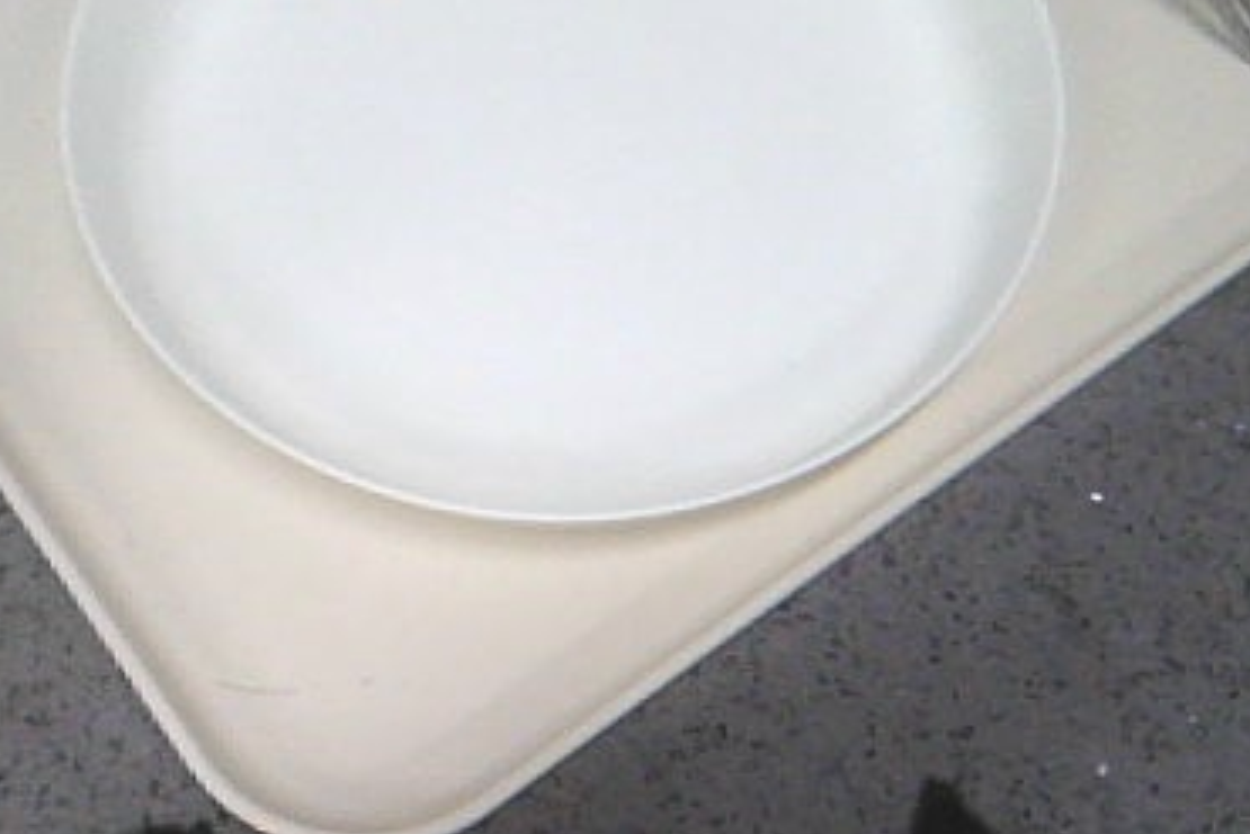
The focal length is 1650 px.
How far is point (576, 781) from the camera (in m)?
0.275
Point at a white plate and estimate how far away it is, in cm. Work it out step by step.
Pixel: (545, 173)
Edges: (69, 177), (1055, 177)
Size in pixels = 1055 - 69 = 986 px
Physical size ~ 18.0 cm
Distance = focal length * physical size / size in pixels = 1650 * 18.0 / 986 = 30.1 cm
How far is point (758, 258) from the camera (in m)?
0.314
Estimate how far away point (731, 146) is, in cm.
32.4
